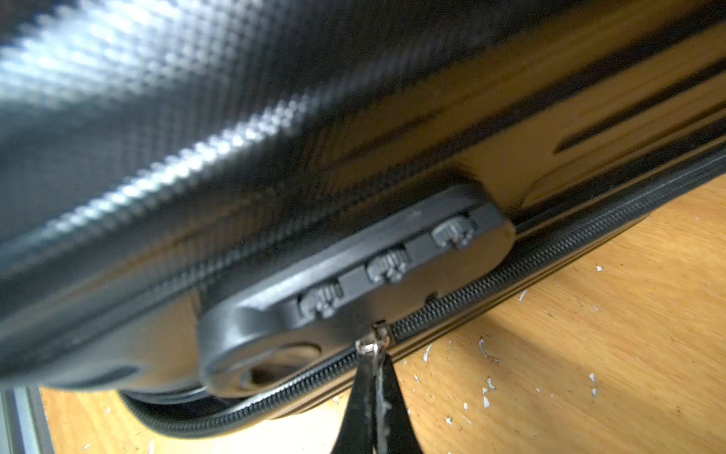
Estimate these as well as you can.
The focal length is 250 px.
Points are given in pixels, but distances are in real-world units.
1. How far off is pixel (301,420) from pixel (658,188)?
About 9.0 inches
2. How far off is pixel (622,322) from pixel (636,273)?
About 1.5 inches
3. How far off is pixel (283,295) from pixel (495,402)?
About 6.5 inches
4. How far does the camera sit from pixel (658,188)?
About 4.5 inches
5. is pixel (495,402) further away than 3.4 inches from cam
Yes
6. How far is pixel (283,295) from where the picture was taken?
About 2.5 inches
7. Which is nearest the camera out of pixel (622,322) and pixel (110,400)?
Pixel (622,322)
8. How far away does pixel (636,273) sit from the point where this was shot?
About 7.1 inches
